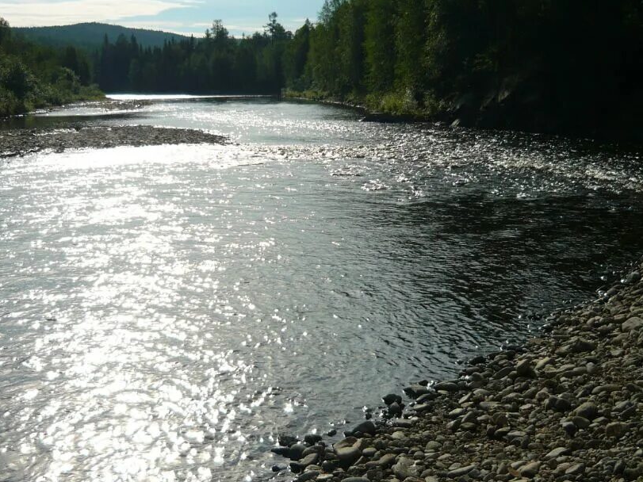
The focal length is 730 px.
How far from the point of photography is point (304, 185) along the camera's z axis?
33.9 m

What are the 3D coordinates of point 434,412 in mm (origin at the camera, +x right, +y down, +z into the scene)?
(1697, 2575, 11173)

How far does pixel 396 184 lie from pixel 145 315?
782 inches

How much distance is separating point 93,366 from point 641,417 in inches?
357

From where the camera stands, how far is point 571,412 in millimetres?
10165

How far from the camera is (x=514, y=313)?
1610 centimetres

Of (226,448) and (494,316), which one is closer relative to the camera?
(226,448)

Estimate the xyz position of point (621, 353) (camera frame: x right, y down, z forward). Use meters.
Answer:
(4.87, 1.82, 12.21)

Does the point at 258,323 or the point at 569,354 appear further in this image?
the point at 258,323

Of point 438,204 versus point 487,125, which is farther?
point 487,125

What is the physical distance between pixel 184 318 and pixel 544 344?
7505 millimetres

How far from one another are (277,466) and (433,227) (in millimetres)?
16189

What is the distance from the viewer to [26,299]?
56.0 ft

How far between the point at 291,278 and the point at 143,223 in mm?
9014

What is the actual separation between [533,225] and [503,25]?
48705 millimetres

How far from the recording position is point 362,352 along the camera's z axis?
14027 millimetres

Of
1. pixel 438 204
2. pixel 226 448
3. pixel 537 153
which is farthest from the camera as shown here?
pixel 537 153

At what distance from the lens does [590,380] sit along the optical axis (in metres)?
11.3

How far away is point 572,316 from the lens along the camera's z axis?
600 inches

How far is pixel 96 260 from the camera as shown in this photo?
68.5 ft

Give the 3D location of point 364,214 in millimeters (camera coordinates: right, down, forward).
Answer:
(1579, -996, 27232)

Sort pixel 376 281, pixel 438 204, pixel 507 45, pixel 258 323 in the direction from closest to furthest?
pixel 258 323 < pixel 376 281 < pixel 438 204 < pixel 507 45

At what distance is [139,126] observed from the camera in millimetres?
68353
